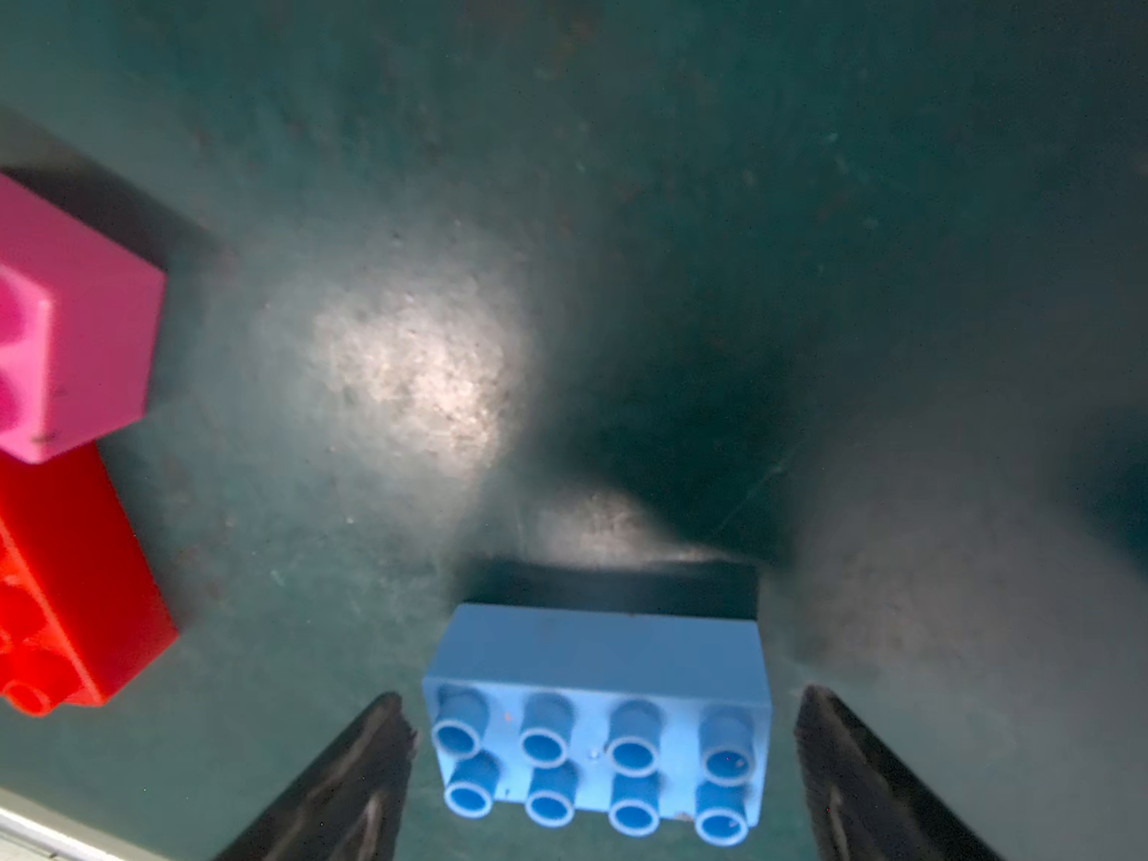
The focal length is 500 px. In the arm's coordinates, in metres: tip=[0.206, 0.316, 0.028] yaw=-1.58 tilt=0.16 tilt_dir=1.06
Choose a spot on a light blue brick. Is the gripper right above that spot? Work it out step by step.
Light blue brick: pixel (601, 719)
Where the gripper would land: (593, 724)
Offset right in the image ≈ 0.002 m
Offset up in the image ≈ 0.007 m
Image right, in the arm's axes = (cos(yaw), sin(yaw)) = (cos(-1.58), sin(-1.58)) = (-0.009, -1.000)
Image up, in the arm's axes = (-sin(yaw), cos(yaw)) = (1.000, -0.009)
Move = offset right × image right + offset up × image up = 0.002 × (-0.009, -1.000) + 0.007 × (1.000, -0.009) = (0.007, -0.002) m
Goal = tip + move = (0.206, 0.316) + (0.007, -0.002) = (0.213, 0.314) m
Length of the move = √(0.007² + (-0.002)²) = 0.007 m
Lined up (within 0.02 m)? 0.007 < 0.02, so yes
